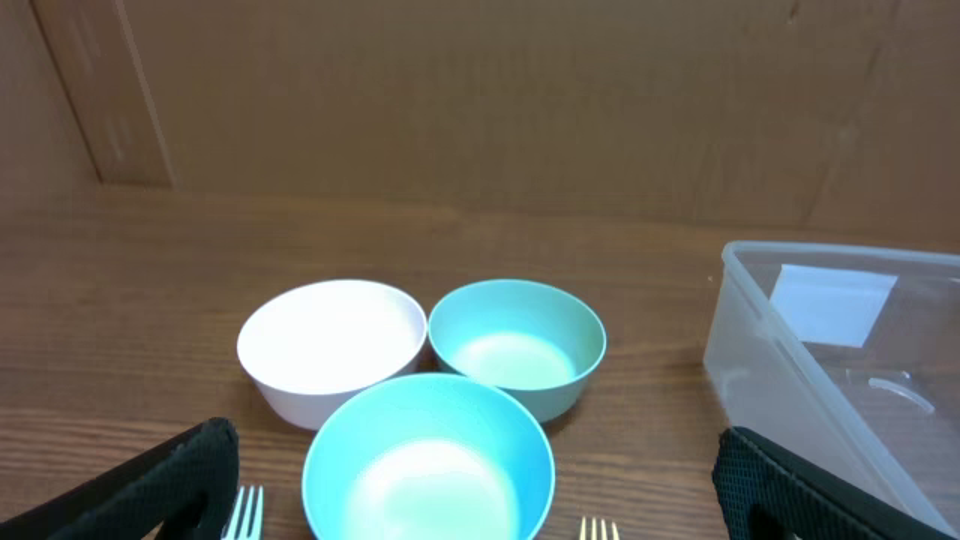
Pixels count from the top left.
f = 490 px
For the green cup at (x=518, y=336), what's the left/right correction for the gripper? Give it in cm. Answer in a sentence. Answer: The off-center distance of the green cup at (x=518, y=336) from the gripper centerline is 2.9 cm right.
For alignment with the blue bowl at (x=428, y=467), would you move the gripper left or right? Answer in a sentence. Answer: To reach the blue bowl at (x=428, y=467), the hand has to go left.
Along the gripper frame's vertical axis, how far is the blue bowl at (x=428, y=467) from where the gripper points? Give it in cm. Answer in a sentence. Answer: The up/down offset of the blue bowl at (x=428, y=467) from the tool axis, in the gripper's frame, is 15.1 cm down.
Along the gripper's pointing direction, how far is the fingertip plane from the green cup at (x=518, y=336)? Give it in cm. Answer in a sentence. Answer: The gripper's remaining advance to be level with the green cup at (x=518, y=336) is 25.3 cm.
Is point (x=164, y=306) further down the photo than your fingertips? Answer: No.
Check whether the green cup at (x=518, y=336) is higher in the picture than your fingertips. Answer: Yes.
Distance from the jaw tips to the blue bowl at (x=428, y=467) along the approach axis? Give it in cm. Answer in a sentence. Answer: The blue bowl at (x=428, y=467) lies ahead of the gripper tips, along the gripper axis, by 13.0 cm.
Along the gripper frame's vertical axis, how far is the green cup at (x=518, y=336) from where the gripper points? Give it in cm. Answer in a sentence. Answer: For the arm to point straight at the green cup at (x=518, y=336), its up/down shift in the gripper frame is 14.4 cm down.
